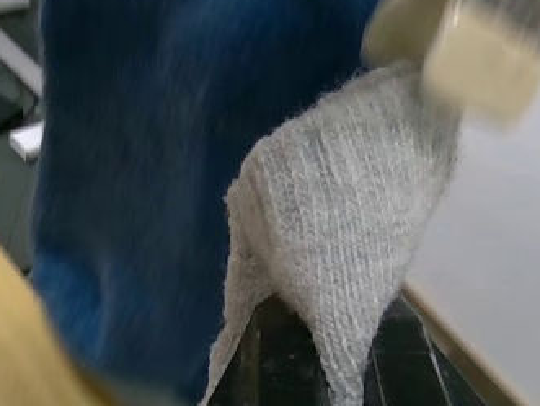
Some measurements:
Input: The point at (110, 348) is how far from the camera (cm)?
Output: 21.6 centimeters
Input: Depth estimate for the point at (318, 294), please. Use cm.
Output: 7.2 centimeters
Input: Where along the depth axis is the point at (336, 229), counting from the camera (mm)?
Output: 75 millimeters
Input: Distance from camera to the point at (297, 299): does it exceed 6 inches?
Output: nope
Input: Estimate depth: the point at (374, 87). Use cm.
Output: 8.3 centimeters
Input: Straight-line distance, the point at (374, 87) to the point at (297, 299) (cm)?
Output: 3.0 centimeters
